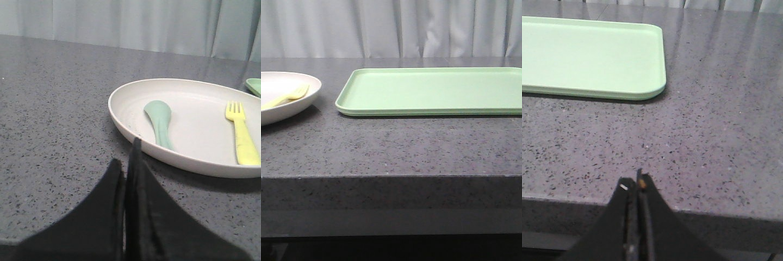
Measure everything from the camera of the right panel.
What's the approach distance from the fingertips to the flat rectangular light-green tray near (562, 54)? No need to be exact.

around 29 centimeters

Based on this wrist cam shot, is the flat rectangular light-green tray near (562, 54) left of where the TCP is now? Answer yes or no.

yes

